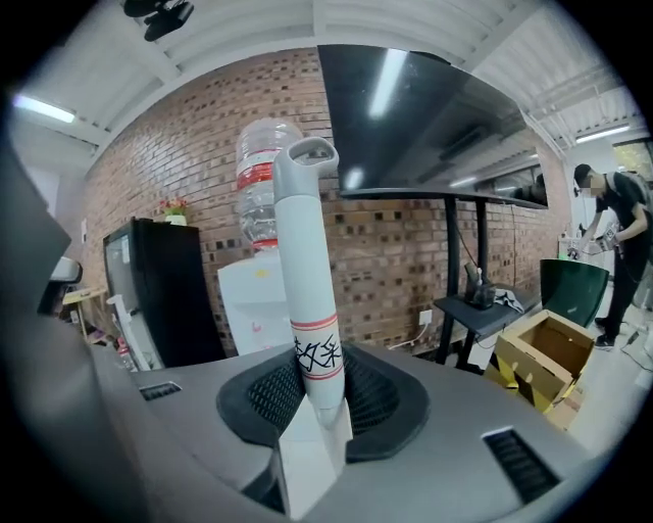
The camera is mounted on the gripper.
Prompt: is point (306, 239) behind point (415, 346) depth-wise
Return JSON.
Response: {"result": false}

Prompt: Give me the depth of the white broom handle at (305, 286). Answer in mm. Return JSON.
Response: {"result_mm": 67}

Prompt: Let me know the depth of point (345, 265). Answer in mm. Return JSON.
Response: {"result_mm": 804}

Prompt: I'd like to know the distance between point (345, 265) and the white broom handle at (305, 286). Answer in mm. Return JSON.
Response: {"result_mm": 748}

